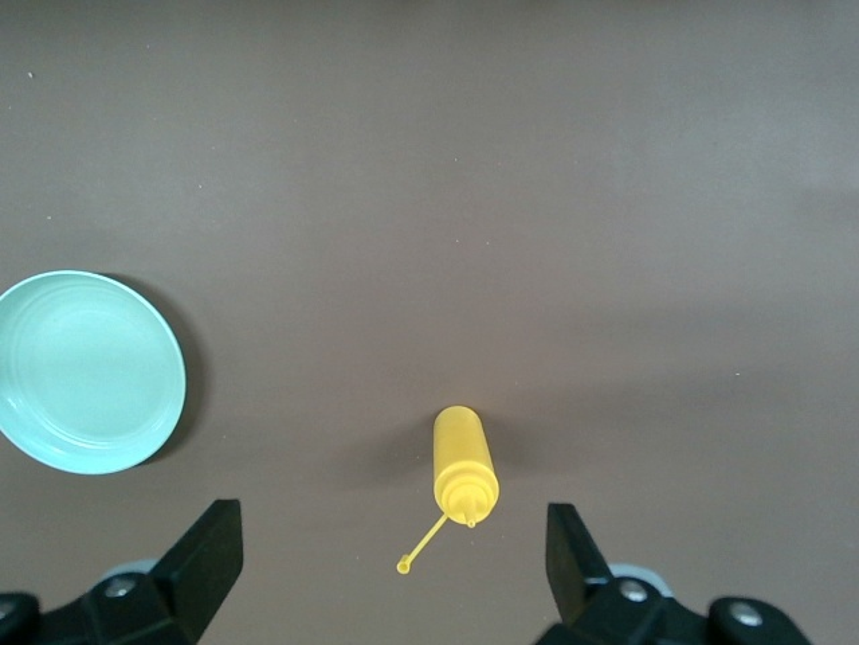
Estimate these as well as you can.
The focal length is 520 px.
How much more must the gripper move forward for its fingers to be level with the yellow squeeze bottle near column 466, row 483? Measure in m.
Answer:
Something like 0.20 m.
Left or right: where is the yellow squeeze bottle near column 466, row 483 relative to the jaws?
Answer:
Right, no doubt.
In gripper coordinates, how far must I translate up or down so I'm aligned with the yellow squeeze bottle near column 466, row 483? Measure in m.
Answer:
Shift 0.08 m down.
